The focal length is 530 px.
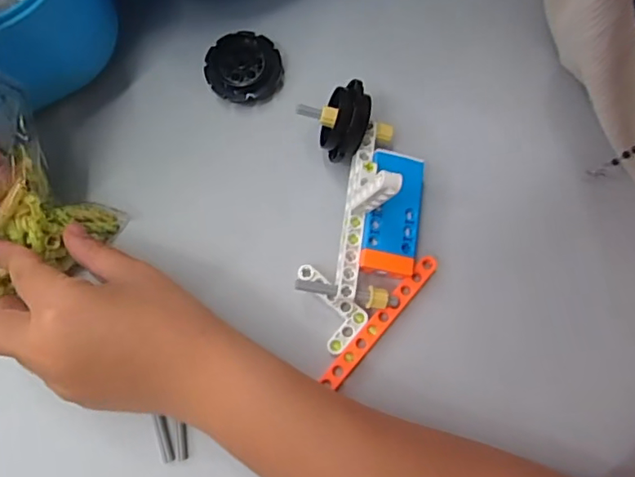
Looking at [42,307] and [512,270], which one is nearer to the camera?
[42,307]

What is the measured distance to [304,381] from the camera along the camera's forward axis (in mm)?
264

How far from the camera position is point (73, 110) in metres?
0.35

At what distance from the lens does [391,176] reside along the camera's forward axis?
0.26 metres

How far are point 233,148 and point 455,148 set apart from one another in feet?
0.47

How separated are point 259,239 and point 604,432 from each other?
223mm

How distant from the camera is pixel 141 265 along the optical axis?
0.28 m

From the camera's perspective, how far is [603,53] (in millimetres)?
272

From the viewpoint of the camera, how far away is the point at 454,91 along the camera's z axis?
0.35 m

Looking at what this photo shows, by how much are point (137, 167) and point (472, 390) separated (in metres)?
0.24

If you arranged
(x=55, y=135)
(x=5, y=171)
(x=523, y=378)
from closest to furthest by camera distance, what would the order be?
(x=5, y=171) < (x=523, y=378) < (x=55, y=135)

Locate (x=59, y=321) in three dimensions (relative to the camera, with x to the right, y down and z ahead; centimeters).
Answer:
(-11.4, 3.7, 23.7)

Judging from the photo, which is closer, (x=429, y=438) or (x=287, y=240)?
(x=429, y=438)

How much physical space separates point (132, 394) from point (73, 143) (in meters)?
0.17

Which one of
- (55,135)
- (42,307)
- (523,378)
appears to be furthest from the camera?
(55,135)

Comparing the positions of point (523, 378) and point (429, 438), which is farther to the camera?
point (523, 378)

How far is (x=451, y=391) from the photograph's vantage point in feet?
1.00

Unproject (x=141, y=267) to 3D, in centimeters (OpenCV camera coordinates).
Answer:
(-9.3, 1.5, 28.3)

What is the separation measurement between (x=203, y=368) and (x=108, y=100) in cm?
20.0

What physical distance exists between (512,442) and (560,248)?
0.12 m

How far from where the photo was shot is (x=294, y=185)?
1.110 ft

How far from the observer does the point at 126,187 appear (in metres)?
0.34

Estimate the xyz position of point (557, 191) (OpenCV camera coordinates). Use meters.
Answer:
(0.150, -0.029, 0.333)
